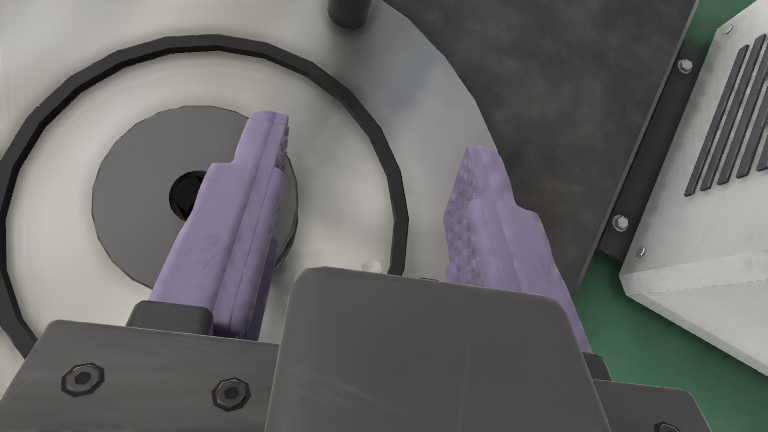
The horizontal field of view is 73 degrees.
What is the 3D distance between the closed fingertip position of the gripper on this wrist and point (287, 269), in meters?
0.081

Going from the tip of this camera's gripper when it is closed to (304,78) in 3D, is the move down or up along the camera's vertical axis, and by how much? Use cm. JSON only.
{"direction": "up", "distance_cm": 4.9}

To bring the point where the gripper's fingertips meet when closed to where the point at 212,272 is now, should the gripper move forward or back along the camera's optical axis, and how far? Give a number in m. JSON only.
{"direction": "back", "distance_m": 0.064}

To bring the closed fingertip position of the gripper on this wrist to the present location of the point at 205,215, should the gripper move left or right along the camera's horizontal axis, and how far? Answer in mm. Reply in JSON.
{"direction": "left", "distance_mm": 32}

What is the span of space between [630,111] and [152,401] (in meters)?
0.295

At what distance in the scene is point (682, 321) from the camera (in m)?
0.283

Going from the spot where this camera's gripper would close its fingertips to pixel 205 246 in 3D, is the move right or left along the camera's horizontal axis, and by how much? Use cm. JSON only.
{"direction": "left", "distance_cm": 3.0}

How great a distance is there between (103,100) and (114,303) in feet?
0.283

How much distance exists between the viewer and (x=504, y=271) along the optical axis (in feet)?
0.363

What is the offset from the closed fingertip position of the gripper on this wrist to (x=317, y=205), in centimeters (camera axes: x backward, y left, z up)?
(-7.0, 2.5, -1.0)

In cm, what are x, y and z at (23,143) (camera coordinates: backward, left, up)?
(-20.8, 14.4, 2.9)

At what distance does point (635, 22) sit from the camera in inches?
12.08

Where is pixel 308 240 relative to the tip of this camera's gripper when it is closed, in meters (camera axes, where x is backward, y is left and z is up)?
(-0.066, 0.029, -0.025)

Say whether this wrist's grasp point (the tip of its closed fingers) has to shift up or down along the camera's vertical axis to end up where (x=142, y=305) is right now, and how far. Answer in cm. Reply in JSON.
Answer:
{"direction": "down", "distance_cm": 2.9}

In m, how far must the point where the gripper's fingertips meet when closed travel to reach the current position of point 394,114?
0.091

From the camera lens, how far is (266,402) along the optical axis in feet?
0.217

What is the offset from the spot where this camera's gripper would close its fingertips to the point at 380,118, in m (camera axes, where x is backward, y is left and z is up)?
(-0.083, -0.002, 0.031)

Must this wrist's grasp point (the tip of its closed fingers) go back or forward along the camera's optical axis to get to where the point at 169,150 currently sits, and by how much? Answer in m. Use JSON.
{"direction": "forward", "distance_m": 0.033}

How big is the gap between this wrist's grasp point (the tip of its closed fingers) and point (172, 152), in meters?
0.081

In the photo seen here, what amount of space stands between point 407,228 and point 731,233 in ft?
0.454
